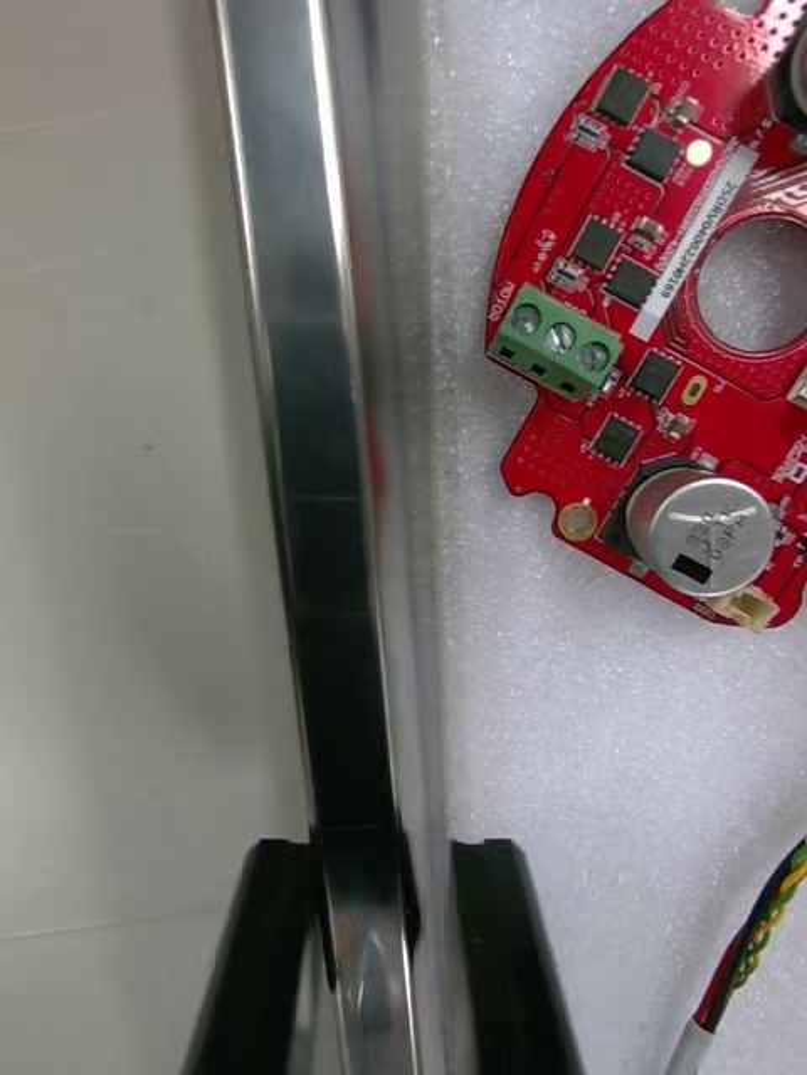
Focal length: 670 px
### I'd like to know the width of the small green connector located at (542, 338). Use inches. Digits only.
0.6

